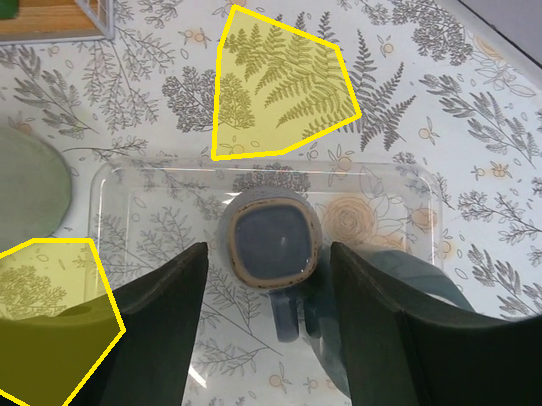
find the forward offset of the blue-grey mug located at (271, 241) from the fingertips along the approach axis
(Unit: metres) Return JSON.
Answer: {"answer_m": 0.006}
